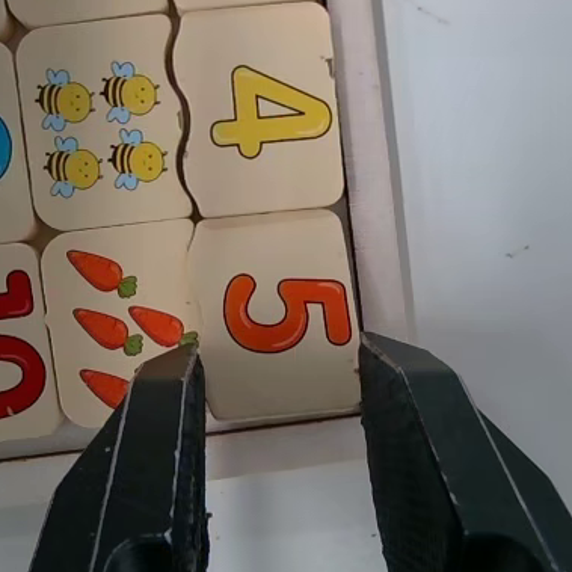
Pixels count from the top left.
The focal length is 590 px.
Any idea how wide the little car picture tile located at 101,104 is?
2.7 centimetres

